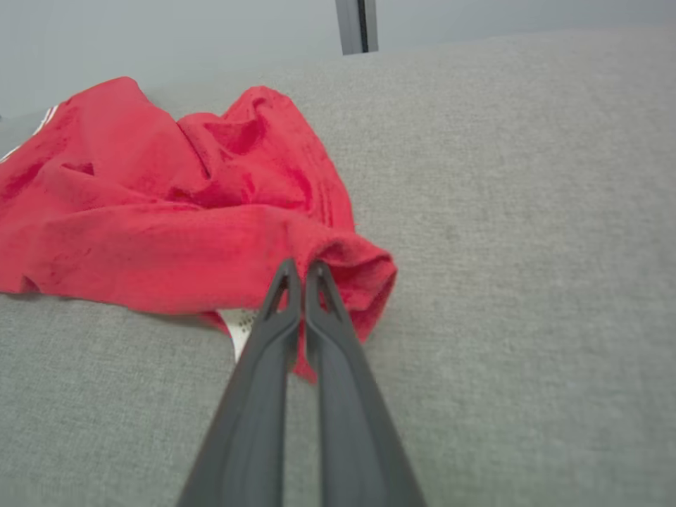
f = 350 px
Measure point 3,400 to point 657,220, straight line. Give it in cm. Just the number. 31.3
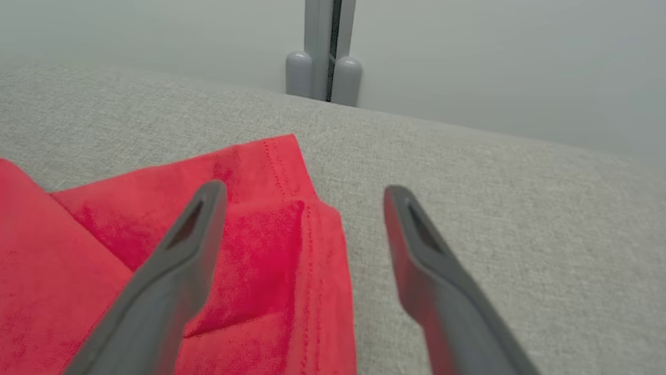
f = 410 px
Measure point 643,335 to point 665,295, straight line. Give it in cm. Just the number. 3.5
